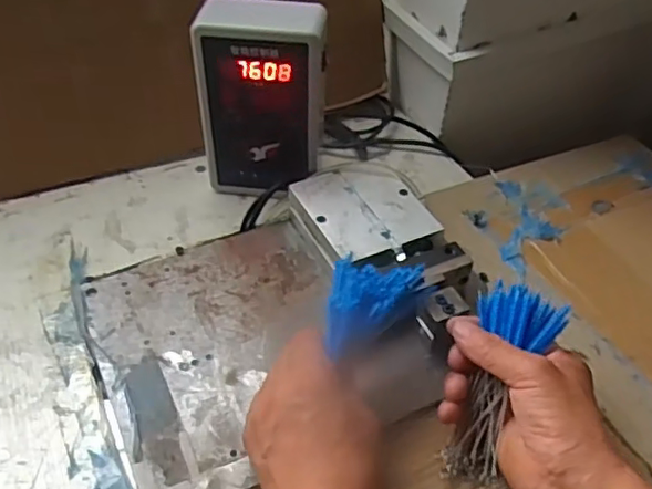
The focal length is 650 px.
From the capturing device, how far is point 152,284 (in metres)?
0.55

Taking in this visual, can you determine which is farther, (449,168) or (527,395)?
(449,168)

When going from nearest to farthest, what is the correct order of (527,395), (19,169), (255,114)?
(527,395), (255,114), (19,169)

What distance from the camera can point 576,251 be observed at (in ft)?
1.98

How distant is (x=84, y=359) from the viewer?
19.83 inches

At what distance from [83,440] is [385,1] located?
1.793 ft

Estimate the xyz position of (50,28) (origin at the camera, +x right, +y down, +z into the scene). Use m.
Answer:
(-0.266, -0.209, 0.617)

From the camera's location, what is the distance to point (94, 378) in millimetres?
486

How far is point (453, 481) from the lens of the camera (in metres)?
0.44

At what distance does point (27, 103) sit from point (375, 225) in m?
0.37

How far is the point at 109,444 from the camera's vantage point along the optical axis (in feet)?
1.48

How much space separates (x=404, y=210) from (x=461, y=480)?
0.23 meters

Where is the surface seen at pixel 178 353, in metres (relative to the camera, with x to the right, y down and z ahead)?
(-0.114, 0.084, 0.498)

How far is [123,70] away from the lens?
64.7 cm

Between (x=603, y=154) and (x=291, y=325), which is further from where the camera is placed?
(x=603, y=154)

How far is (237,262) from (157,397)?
0.482ft

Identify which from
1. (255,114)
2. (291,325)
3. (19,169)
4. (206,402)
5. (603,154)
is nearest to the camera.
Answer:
(206,402)

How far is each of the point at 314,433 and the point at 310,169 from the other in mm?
300

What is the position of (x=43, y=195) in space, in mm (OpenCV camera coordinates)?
(-287, -50, 650)

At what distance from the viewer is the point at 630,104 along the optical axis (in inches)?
34.74

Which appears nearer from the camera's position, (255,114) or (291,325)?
(291,325)

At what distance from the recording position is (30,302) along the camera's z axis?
1.790 feet

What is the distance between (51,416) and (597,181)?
1.859 feet
